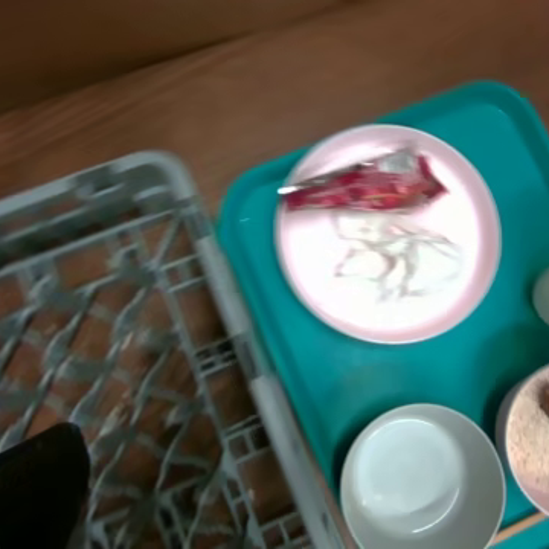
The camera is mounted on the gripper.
Question: If this photo were rotated a quarter turn clockwise, which part would the red wrapper end up in, top or bottom?
Answer: Bottom

Question: Would a gripper entering from the right border of the photo reach the red wrapper sooner than one entering from the left border?
Answer: Yes

Question: Which way, left or right, should the robot turn its wrist to bring the smaller pink plate seen at (401, 319) to the middle of the picture?
Answer: Right

Question: Which side should I shove the pale round bowl seen at (421, 470) from, left or right, so it slides out of the frame across the more distant side edge?
Answer: Right

Question: Starting from the centre of the picture, which direction leads toward the smaller pink plate seen at (401, 319), right or left?
Answer: Right

